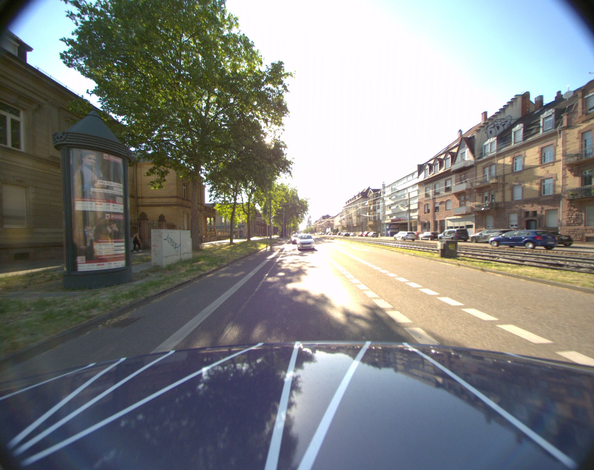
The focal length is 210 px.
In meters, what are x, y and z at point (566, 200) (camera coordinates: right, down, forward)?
(25.38, -3.50, 19.73)

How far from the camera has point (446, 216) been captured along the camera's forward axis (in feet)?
122

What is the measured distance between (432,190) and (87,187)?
48.1 meters

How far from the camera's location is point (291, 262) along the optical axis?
12.0 metres

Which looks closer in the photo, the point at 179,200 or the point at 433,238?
the point at 179,200

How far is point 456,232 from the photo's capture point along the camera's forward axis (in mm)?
28478

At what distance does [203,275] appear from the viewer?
27.6 feet

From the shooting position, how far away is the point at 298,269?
9988mm

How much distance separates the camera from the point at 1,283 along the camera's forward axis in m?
6.15

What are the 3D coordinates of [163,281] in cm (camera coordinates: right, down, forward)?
(-456, 148, 705)

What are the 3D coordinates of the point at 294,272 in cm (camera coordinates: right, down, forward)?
(-15, 152, 890)

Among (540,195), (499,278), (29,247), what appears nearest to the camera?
(499,278)

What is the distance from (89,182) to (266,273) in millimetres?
6262

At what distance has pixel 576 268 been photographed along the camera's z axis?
8212 mm

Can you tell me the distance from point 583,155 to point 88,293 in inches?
1492

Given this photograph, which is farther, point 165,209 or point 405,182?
point 405,182

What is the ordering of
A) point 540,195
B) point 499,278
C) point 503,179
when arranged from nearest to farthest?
point 499,278
point 540,195
point 503,179

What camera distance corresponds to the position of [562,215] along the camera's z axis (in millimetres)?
20786

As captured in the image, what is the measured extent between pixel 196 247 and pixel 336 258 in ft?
35.6

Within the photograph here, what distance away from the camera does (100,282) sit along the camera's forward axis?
5.95 m

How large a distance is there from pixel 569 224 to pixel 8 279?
38240 millimetres

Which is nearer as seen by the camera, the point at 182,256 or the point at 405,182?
the point at 182,256

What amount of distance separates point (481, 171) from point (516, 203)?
7.25m
